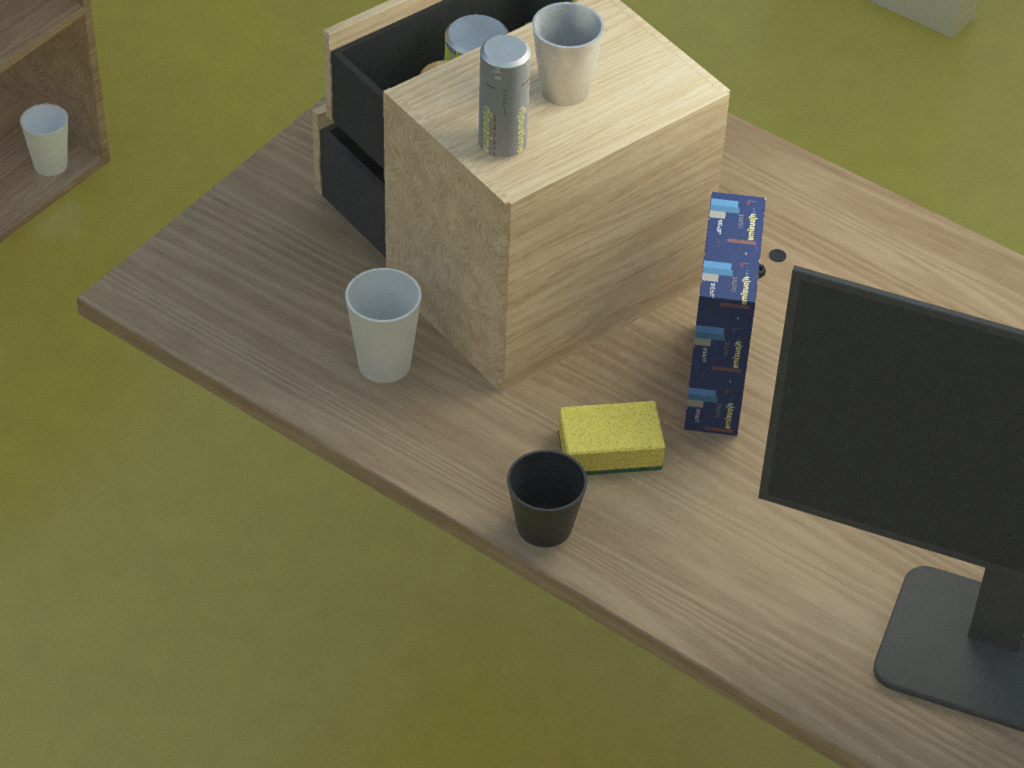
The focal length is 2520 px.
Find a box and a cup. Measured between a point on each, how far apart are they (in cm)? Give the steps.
Box: pixel (725, 313), depth ≈ 271.0 cm
Cup: pixel (546, 495), depth ≈ 276.2 cm
Gap across the image ≈ 27.5 cm
Depth gap = 276.2 - 271.0 = 5.2 cm
Total distance = √(gap across the image² + depth gap²) = √(27.5² + 5.2²) = 28.0 cm
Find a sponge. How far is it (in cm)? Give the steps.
Location: (613, 437)
Edge pixels: (560, 442), (662, 435)
Apparent span = √((662 - 560)² + (442 - 435)²) = 102 px
Actual span ≈ 11.5 cm
Depth = focal length × actual span / apparent span = 2520 × 11.5 / 102 = 284.1 cm
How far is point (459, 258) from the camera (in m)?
2.820
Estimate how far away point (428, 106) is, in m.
2.775
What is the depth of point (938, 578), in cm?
270.5
